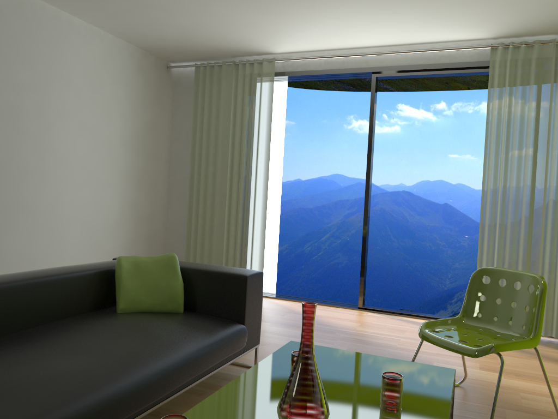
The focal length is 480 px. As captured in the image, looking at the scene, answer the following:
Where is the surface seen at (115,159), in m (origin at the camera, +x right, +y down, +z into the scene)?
(-1.69, -0.51, 4.99)

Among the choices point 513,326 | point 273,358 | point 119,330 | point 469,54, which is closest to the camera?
point 273,358

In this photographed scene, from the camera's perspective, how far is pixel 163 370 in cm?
206

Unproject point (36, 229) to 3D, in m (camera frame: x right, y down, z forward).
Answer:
(-2.08, 0.18, 4.15)

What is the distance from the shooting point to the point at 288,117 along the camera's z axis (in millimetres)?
11010

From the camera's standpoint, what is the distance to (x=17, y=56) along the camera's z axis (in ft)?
12.7

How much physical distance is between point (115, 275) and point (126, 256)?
14cm

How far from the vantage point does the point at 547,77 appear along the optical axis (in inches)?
165

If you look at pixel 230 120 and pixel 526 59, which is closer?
pixel 526 59

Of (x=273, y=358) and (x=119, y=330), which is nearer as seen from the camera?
(x=273, y=358)

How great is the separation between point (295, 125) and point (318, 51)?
6088 millimetres

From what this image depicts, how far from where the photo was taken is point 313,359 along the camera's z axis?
5.00 feet

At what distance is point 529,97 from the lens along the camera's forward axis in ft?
14.0

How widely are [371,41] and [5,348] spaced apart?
12.9ft

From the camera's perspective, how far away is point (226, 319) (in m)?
2.86

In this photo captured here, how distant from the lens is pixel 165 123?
18.8 feet

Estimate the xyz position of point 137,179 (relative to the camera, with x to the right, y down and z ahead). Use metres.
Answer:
(-1.56, -0.33, 5.33)

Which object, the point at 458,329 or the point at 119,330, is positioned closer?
the point at 119,330

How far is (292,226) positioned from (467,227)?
3798 mm

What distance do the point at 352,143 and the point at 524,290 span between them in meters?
8.73

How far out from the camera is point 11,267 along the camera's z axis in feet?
12.9

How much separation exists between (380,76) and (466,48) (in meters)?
0.85

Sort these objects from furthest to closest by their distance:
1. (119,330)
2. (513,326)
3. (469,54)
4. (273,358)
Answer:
(469,54)
(513,326)
(119,330)
(273,358)
